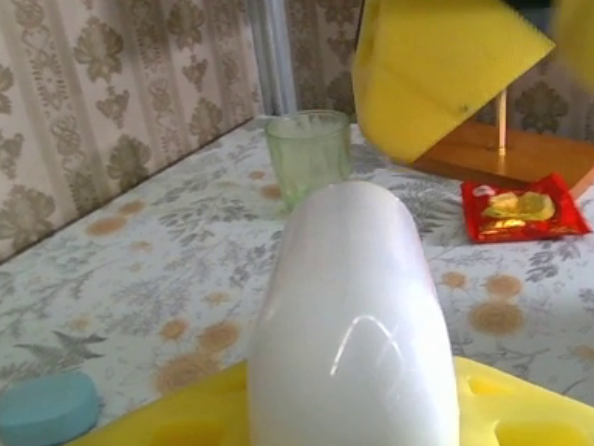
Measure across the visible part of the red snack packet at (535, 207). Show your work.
True size ≈ 9.9 cm
Edge pixels: (465, 214), (574, 204)
Size in the image = sqrt((574 - 465)^2 + (214 - 204)^2) = 109 px
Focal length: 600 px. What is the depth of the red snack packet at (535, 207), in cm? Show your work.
Depth = focal length * true size / size in the image = 600 * 9.9 / 109 = 54.5 cm
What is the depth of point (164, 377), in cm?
40.9
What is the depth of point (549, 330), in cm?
41.9
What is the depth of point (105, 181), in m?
0.686
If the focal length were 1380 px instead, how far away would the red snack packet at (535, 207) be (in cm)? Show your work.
Depth = focal length * true size / size in the image = 1380 * 9.9 / 109 = 125.3 cm
